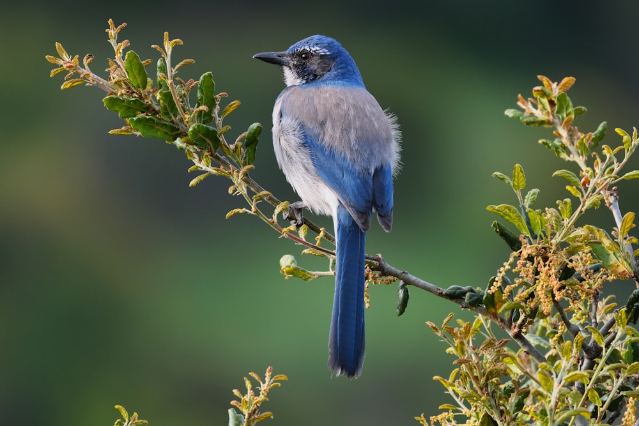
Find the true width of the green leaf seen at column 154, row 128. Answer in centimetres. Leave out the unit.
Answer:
1.6
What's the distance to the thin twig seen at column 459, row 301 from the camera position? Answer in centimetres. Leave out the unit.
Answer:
89.3
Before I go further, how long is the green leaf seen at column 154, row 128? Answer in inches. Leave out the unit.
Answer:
1.7
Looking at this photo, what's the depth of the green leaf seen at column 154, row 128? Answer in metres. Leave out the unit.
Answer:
0.941
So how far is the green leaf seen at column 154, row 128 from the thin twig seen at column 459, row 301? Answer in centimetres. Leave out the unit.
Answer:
28.8
